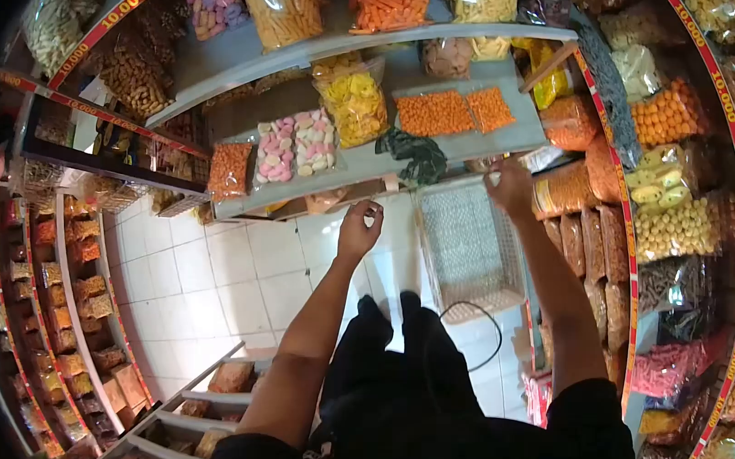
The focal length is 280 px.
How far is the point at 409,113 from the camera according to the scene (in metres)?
0.751

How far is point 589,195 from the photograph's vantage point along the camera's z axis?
2.264ft

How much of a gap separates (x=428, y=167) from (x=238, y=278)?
1159 mm

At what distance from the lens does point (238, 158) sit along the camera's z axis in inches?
28.87

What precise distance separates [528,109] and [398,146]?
1.454 feet

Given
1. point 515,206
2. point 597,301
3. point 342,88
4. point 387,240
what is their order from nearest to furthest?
point 515,206 → point 342,88 → point 597,301 → point 387,240

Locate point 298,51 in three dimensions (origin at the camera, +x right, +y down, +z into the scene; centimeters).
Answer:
(-14.7, -35.3, 47.0)

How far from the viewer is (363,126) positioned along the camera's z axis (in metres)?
0.700

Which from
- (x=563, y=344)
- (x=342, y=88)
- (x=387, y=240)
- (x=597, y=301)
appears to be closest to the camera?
(x=563, y=344)

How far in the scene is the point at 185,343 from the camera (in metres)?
1.333

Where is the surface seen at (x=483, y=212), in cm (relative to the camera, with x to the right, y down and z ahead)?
(57.2, -8.3, 131.3)

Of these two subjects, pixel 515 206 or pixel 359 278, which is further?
pixel 359 278

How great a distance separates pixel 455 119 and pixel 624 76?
0.508 meters

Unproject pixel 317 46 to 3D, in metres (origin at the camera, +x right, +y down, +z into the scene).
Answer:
(-0.107, -0.361, 0.465)

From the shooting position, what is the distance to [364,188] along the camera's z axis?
114.6 cm

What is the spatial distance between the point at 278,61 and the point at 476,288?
49.32 inches

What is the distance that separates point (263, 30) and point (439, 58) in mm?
486

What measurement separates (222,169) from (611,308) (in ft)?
4.137

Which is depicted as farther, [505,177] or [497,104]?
[497,104]

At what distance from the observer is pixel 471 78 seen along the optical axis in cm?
73.8

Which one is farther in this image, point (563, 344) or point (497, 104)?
point (497, 104)

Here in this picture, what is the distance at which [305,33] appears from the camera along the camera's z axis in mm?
438

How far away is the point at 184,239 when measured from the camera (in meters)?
1.364
